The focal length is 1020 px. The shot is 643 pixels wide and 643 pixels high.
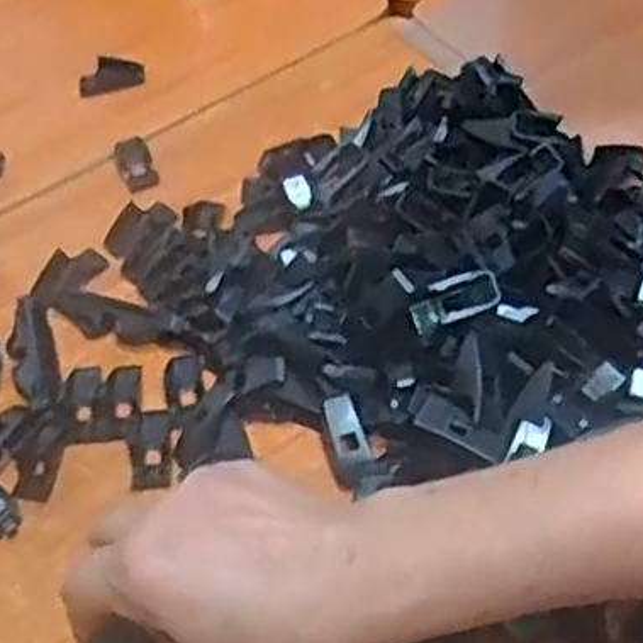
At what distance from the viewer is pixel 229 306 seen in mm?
524

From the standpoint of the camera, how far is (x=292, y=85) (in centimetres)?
66.0

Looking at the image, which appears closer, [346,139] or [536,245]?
[536,245]

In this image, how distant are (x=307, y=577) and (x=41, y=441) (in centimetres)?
20.2

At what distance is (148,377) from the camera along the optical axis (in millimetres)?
515

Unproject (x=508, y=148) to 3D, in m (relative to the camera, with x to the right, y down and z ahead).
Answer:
(0.098, -0.090, 0.538)

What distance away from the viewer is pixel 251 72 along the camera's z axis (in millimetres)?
672

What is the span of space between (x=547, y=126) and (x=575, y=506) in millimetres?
285

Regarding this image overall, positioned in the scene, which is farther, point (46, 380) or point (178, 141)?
point (178, 141)

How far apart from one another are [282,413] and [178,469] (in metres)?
0.055

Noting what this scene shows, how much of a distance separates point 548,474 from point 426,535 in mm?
47

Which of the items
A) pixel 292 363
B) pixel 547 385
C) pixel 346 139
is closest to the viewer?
pixel 547 385

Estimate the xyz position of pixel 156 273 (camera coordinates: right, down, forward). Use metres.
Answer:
(-0.087, -0.024, 0.557)

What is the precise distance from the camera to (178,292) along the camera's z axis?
54.5cm

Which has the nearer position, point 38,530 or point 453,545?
point 453,545

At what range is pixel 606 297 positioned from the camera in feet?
1.527

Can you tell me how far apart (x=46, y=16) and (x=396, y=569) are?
0.525m

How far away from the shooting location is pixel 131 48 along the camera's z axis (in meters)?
0.686

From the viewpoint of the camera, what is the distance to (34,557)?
46.4cm

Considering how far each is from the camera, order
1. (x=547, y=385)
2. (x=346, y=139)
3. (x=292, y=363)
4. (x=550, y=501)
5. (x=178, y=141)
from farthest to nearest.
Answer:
1. (x=178, y=141)
2. (x=346, y=139)
3. (x=292, y=363)
4. (x=547, y=385)
5. (x=550, y=501)

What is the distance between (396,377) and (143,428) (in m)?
0.126

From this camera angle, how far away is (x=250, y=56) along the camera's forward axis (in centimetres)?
68.2

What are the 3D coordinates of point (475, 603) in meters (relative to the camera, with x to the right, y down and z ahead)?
(0.051, 0.092, 0.326)
